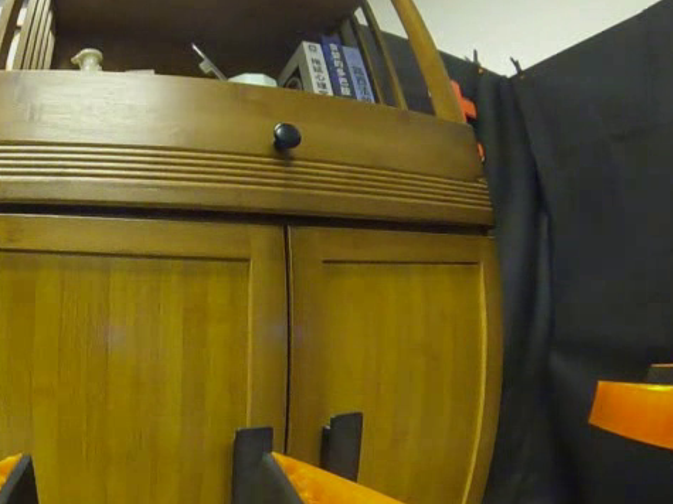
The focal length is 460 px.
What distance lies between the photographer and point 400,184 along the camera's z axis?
1.449ft

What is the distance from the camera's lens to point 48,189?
27.5cm

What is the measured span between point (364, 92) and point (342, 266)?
43.9cm

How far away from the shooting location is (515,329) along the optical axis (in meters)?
1.049

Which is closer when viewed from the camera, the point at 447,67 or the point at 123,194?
the point at 123,194

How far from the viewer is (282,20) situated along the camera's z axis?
0.733 metres

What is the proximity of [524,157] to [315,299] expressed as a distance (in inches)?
41.73

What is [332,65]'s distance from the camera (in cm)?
69.8

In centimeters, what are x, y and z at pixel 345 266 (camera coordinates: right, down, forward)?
(0.8, 1.4, 39.1)

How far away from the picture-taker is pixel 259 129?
38.1cm

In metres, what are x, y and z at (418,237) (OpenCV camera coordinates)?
(0.082, -0.016, 0.444)

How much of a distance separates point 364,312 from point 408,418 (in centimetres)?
12.5

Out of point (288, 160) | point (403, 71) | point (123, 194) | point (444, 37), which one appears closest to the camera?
point (123, 194)

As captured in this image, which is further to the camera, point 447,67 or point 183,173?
point 447,67

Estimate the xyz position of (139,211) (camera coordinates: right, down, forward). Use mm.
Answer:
(-145, -35, 313)

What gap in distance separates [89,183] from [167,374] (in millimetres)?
172

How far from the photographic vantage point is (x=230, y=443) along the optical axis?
12.28 inches

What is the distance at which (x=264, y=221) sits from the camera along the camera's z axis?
0.364 m

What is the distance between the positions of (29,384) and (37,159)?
19.3 centimetres

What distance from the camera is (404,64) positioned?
3.488 feet

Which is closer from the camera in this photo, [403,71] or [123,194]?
[123,194]

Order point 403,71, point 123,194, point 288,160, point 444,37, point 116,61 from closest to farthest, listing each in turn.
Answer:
point 123,194
point 288,160
point 116,61
point 403,71
point 444,37

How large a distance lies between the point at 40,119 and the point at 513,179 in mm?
1169
